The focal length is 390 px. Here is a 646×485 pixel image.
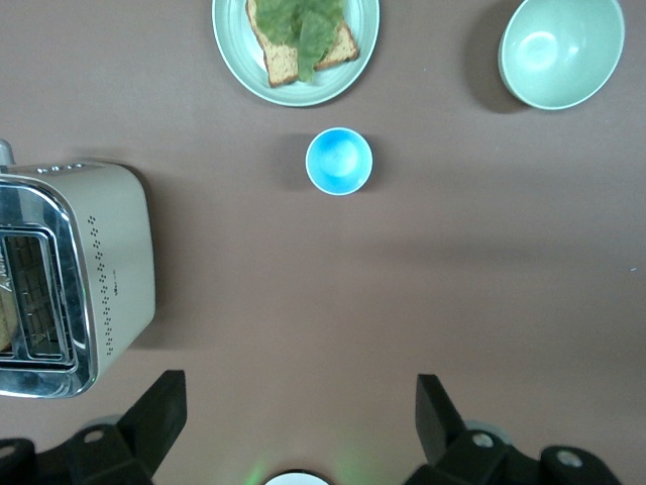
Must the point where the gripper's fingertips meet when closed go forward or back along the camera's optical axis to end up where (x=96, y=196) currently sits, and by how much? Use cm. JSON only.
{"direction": "forward", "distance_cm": 26.4}

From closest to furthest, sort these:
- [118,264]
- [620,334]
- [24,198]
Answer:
[24,198] < [118,264] < [620,334]

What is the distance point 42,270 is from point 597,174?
0.699 metres

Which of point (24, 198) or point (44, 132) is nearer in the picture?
point (24, 198)

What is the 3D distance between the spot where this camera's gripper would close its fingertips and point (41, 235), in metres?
0.354

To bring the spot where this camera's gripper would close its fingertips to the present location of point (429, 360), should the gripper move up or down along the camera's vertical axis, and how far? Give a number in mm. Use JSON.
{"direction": "down", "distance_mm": 117}

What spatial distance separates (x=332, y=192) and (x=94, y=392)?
529 mm

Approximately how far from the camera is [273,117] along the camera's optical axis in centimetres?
51.9

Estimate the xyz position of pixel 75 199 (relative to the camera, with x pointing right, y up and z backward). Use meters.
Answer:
(-0.255, 0.048, -0.395)

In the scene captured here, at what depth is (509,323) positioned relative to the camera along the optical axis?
598 millimetres

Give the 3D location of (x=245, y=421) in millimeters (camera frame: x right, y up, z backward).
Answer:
(-136, -295, -657)

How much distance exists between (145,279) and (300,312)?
0.738 feet

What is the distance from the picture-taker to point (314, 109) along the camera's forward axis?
0.515 meters

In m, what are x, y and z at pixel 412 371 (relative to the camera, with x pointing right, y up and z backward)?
(0.138, -0.199, -0.625)

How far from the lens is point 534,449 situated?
66.5cm

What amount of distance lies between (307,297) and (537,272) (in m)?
0.343

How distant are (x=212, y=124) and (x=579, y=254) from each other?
21.73 inches

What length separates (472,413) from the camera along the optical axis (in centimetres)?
64.6

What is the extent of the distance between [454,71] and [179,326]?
53.9 cm

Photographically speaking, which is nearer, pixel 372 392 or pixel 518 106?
pixel 518 106

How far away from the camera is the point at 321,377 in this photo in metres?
0.630

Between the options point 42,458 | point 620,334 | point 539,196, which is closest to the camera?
point 42,458

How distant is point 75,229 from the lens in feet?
1.267

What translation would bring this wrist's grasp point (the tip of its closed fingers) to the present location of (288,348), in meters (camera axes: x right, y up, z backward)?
(-0.050, -0.097, -0.452)

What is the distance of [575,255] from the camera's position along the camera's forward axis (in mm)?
566

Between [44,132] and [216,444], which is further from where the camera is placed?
[216,444]

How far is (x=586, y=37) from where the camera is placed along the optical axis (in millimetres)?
463
